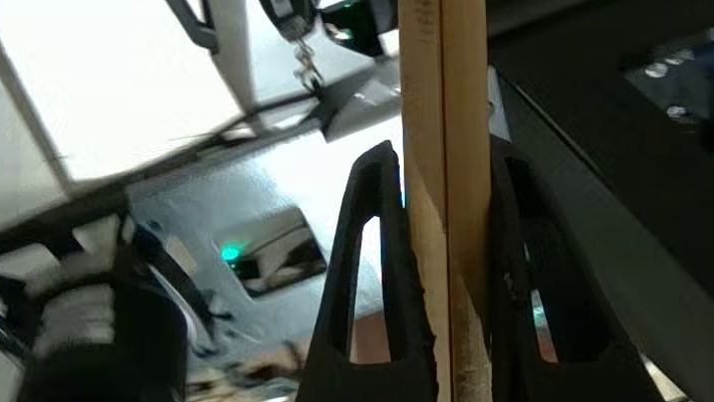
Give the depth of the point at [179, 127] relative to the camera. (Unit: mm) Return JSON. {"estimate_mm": 1156}
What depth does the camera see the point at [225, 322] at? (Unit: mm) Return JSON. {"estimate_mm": 426}
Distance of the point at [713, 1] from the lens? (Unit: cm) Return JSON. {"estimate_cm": 32.4}
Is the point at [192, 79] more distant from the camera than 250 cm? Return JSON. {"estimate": false}
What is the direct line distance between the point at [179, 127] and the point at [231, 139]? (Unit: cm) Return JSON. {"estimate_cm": 82.2}
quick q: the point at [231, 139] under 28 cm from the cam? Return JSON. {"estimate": false}
